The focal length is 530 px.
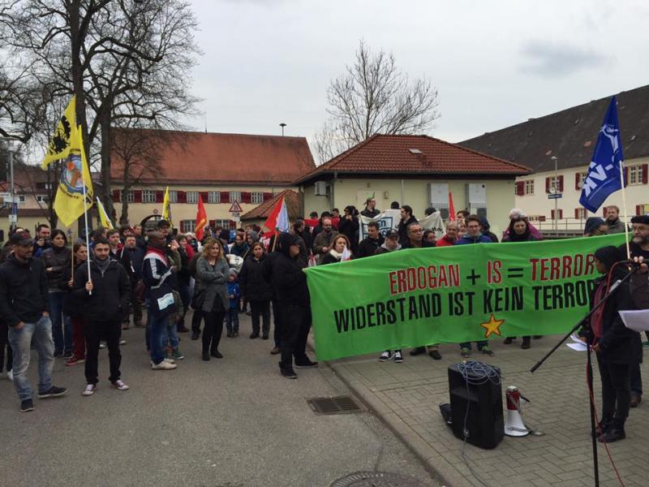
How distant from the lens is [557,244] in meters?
7.86

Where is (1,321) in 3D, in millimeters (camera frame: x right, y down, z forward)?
(-4259, 1031, 6953)

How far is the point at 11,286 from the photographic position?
5789 mm

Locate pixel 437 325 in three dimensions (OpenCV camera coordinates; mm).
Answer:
(1616, 1176, 7539)

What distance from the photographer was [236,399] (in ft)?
20.0

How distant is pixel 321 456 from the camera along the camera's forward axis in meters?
4.61

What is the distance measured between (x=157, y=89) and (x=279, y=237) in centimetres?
2117

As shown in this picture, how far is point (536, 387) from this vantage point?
6.10 m

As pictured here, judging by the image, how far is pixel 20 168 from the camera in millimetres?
40250

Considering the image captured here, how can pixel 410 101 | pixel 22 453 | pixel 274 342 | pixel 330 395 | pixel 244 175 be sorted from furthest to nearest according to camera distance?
pixel 244 175
pixel 410 101
pixel 274 342
pixel 330 395
pixel 22 453

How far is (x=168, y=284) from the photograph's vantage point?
744cm

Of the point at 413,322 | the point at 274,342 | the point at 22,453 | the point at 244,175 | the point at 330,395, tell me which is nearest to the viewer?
the point at 22,453

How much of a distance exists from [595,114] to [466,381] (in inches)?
2194

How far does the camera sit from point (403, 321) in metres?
7.42

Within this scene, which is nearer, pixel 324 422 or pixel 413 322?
pixel 324 422

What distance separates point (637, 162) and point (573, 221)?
688cm

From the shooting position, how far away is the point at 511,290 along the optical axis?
7742 millimetres

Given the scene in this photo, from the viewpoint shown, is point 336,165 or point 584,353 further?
point 336,165

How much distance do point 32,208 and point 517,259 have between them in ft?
252

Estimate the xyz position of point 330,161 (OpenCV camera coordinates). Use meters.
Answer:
(0.27, -3.68, 23.58)

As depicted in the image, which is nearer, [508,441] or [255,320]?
[508,441]

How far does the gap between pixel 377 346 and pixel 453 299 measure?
1304mm

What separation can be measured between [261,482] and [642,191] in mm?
48102
